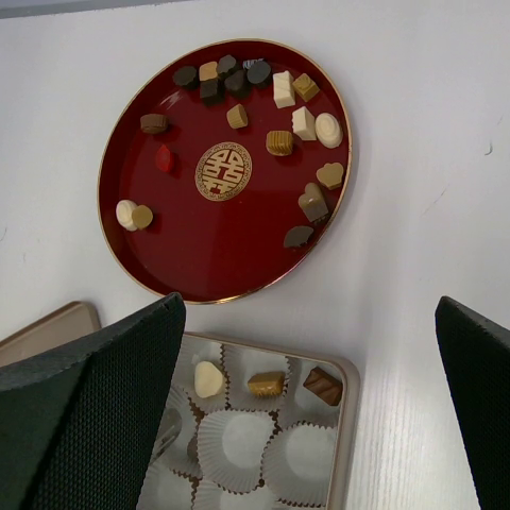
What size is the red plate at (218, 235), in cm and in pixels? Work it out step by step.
Actual size ≈ 29.7 cm
Opposite edges: (143, 285), (306, 57)
Size in the image = sqrt((306 - 143)^2 + (285 - 57)^2) = 280 px
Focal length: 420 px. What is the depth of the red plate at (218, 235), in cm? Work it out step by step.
Distance = focal length * actual size / size in the image = 420 * 29.7 / 280 = 44.5 cm
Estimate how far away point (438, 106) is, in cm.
41.5
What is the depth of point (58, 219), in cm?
52.4
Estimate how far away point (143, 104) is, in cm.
50.0
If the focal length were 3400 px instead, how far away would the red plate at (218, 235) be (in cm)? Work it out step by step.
Distance = focal length * actual size / size in the image = 3400 * 29.7 / 280 = 360.6 cm
